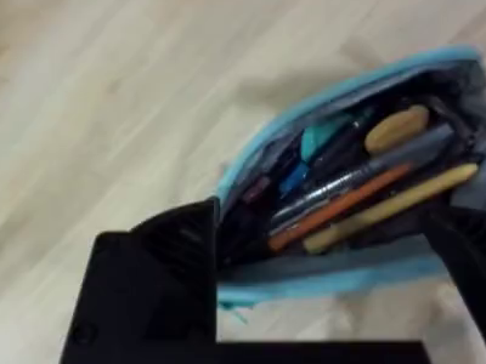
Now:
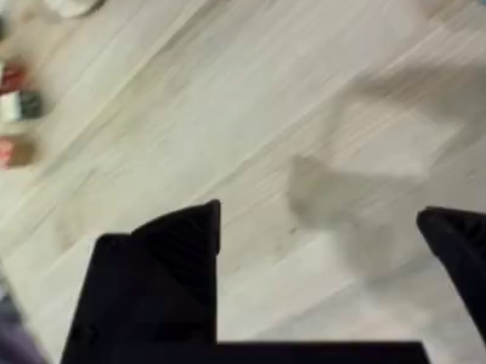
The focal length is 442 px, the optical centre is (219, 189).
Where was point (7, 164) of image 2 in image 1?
out of view
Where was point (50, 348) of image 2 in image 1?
out of view
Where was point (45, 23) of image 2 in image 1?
out of view
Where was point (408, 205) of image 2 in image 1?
out of view
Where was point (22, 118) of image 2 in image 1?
out of view
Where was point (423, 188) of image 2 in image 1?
out of view
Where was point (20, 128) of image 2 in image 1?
out of view
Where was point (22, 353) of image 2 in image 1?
out of view
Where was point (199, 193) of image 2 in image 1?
out of view
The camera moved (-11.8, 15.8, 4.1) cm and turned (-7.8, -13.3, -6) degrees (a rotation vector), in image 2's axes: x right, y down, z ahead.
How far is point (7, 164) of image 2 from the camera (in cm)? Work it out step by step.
In image 1: out of view, so can't triangulate
Depth by eye ≈ 51.2 cm
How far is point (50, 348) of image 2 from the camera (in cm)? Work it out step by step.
In image 1: out of view, so can't triangulate
Depth by eye ≈ 54.9 cm
